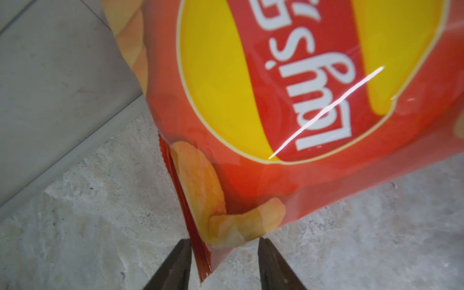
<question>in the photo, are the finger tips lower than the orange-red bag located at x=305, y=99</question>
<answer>yep</answer>
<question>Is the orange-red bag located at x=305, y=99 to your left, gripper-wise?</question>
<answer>nope</answer>
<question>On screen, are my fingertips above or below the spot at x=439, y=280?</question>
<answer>above</answer>
